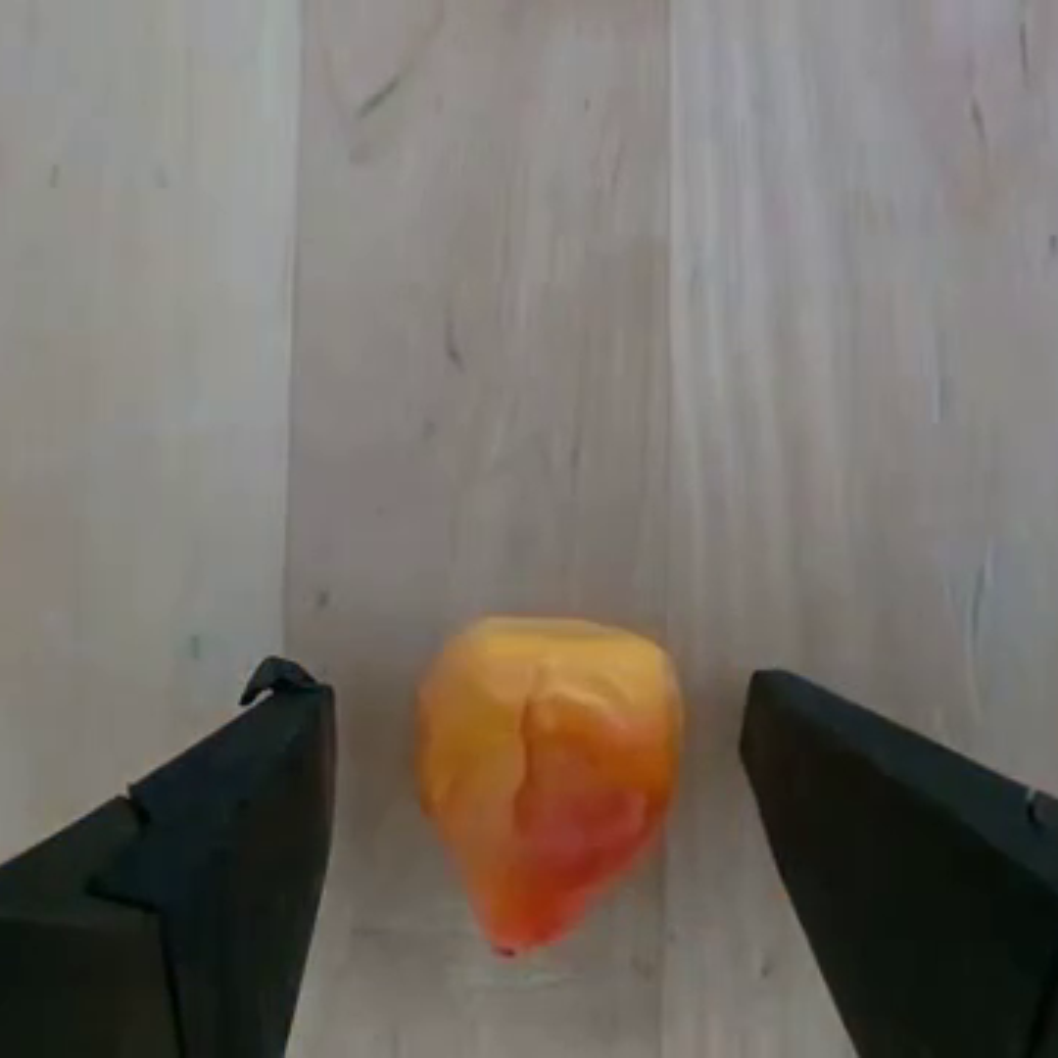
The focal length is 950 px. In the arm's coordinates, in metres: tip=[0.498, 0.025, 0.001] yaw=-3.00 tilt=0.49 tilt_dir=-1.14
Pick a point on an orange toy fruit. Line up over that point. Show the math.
Orange toy fruit: pixel (551, 715)
Where the gripper would land: (539, 704)
Error right in the picture ≈ 0.002 m
Error up in the picture ≈ 0.001 m
Picture right, in the arm's axes = (cos(yaw), sin(yaw)) = (cos(-3.00), sin(-3.00)) = (-0.990, -0.141)
Picture up, in the arm's axes = (-sin(yaw), cos(yaw)) = (0.141, -0.990)
Move = error right · picture right + error up · picture up = 0.002 · (-0.990, -0.141) + 0.001 · (0.141, -0.990) = (-0.002, -0.001) m
Target = tip + move = (0.498, 0.025) + (-0.002, -0.001) = (0.496, 0.024) m
Length of the move = √((-0.002)² + (-0.001)²) = 0.002 m
Lined up before moving (within 0.02 m)? 0.002 < 0.02, so yes
